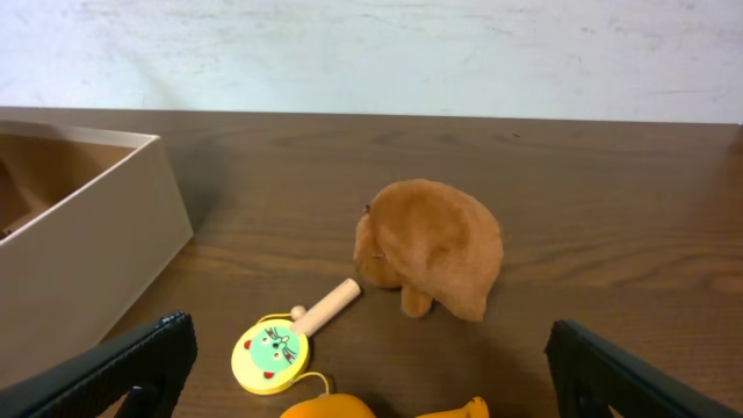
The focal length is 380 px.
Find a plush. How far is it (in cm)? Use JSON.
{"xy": [430, 244], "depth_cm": 24.5}
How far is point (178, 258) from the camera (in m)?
0.329
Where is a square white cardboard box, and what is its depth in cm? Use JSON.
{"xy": [96, 231], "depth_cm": 24.6}
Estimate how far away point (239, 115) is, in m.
0.585
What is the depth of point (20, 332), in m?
0.202
